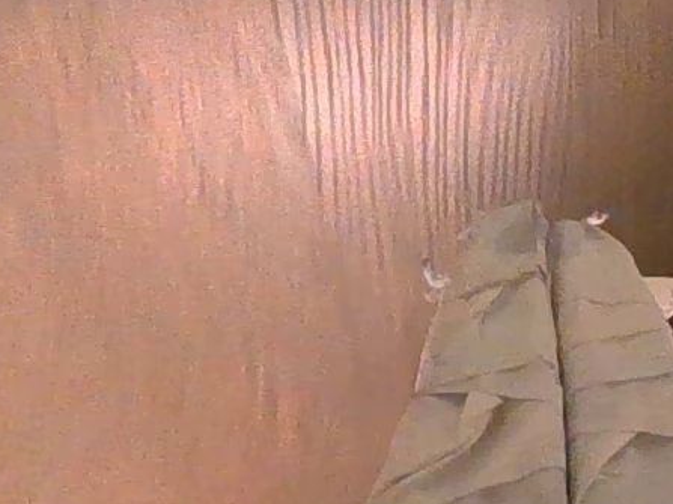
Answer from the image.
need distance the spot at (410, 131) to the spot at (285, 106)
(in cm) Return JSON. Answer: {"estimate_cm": 6.1}
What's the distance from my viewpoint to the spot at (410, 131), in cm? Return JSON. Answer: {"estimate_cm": 46.4}
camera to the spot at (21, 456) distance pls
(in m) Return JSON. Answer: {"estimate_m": 0.565}
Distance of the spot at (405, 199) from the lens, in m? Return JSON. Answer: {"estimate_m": 0.490}
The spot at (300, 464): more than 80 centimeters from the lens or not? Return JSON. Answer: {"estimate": false}
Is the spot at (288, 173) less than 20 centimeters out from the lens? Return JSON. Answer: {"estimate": false}
